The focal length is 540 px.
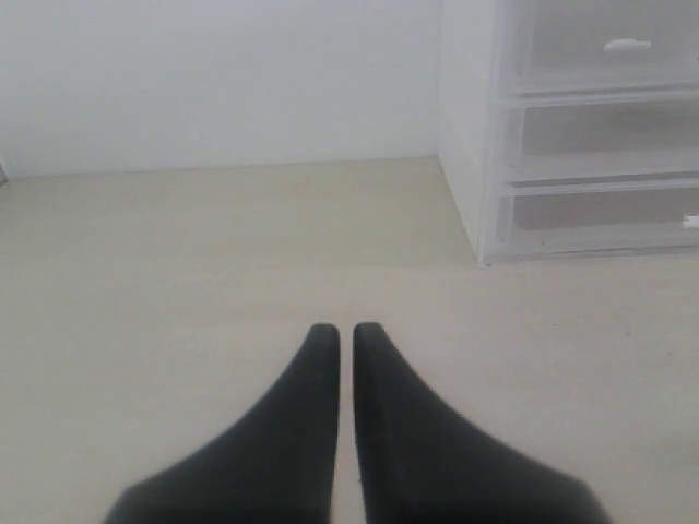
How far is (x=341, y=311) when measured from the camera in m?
0.43

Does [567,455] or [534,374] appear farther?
[534,374]

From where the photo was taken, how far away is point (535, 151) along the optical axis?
16.87 inches

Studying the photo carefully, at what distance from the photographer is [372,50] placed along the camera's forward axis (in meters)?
0.60

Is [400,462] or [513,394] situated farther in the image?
[513,394]

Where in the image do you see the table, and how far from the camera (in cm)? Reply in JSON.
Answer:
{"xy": [198, 250], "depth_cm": 51.7}

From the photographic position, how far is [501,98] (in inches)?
15.66

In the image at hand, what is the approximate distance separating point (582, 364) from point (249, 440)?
0.34 m

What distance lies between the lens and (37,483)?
0.31m

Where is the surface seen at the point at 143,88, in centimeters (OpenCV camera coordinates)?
(-23.6, -17.2, 62.7)

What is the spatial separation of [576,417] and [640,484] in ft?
0.16

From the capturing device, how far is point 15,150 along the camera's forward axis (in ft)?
2.19

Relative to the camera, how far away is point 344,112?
64.1 centimetres

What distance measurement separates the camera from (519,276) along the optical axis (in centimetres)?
45.2

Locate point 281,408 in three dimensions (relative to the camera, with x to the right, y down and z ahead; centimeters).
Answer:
(-1.0, 2.5, 7.9)

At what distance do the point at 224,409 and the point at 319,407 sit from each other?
0.29 m

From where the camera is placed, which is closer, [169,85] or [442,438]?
[442,438]

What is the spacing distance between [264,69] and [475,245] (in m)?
0.32
